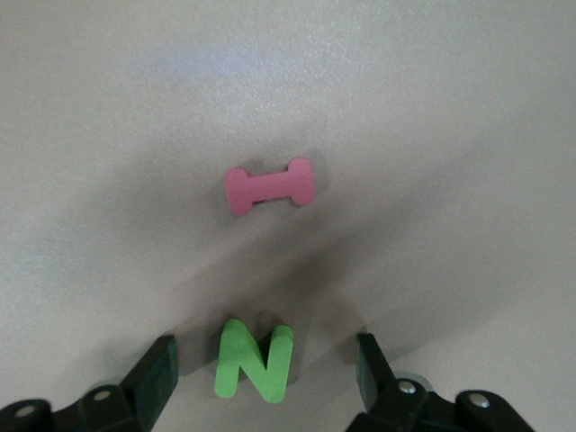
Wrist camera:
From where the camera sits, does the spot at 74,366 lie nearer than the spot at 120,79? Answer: no
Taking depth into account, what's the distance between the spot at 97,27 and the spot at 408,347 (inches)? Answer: 6.8
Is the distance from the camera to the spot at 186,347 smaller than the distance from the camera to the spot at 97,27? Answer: no
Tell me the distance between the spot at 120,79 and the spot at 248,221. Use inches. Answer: 2.7
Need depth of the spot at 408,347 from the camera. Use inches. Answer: 5.9
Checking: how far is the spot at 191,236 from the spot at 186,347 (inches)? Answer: 1.9
